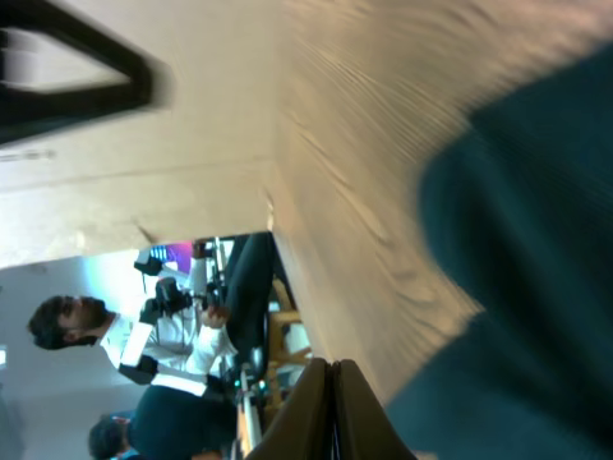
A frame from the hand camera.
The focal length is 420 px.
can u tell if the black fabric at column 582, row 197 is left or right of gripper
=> Right!
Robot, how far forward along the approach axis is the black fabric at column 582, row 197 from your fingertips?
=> Approximately 2.4 in.
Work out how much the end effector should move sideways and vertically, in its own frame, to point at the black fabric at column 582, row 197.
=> Right by 3.4 in, up by 0.9 in.
